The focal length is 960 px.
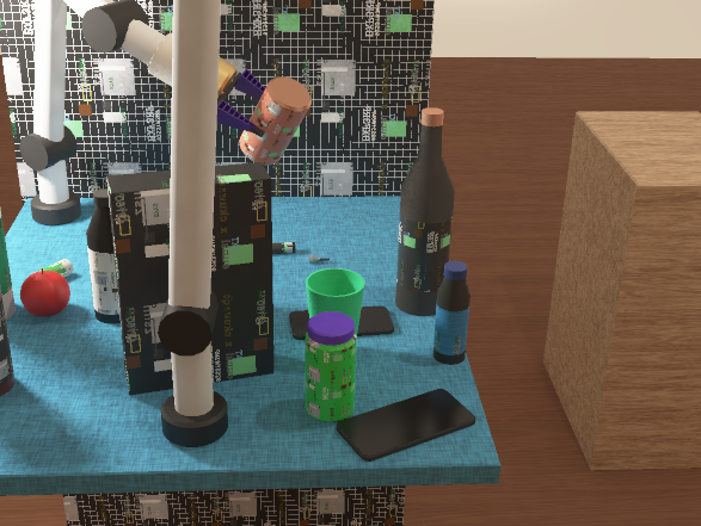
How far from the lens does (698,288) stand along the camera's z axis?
216.5 cm

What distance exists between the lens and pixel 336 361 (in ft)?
3.724

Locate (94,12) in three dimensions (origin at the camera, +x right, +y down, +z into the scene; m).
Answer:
(-0.350, -0.344, 1.314)

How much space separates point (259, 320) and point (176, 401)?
0.158 m

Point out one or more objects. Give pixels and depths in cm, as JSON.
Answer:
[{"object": "phone", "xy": [405, 424], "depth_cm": 116.9}, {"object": "bottle", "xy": [424, 222], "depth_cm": 134.1}]

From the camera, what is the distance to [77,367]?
1273mm

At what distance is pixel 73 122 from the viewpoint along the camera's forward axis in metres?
1.691

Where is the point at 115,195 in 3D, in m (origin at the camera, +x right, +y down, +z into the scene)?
(-0.267, -0.077, 1.094)

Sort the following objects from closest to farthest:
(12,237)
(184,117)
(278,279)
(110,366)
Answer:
1. (184,117)
2. (110,366)
3. (278,279)
4. (12,237)

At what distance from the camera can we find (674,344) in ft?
7.320

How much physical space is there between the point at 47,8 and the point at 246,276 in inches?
23.56

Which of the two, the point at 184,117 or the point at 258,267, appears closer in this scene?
the point at 184,117

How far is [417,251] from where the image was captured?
4.474 ft

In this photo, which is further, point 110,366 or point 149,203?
point 110,366

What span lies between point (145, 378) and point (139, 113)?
25.05 inches

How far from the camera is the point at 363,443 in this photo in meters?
1.135

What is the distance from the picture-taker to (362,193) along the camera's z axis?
1.790 m

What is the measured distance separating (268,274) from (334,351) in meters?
0.142
